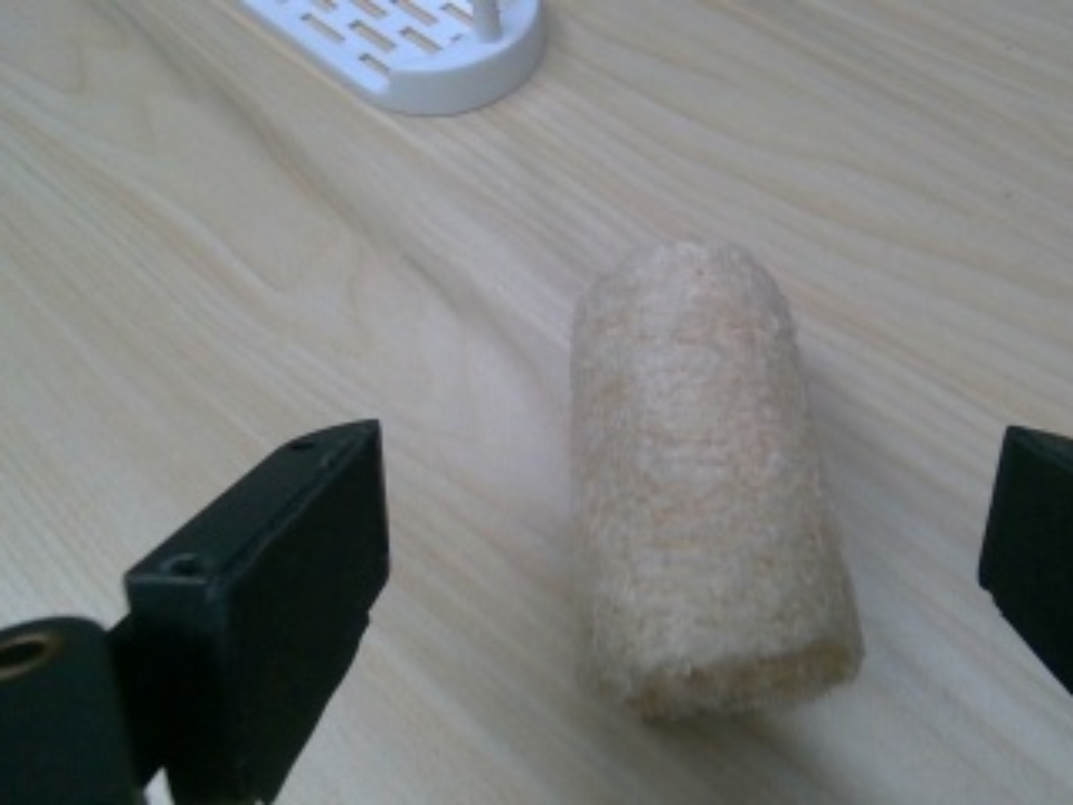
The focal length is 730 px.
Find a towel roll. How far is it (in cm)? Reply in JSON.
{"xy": [709, 488], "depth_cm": 11.8}
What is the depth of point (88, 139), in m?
0.223
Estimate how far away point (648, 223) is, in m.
0.208
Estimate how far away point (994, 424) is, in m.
0.179
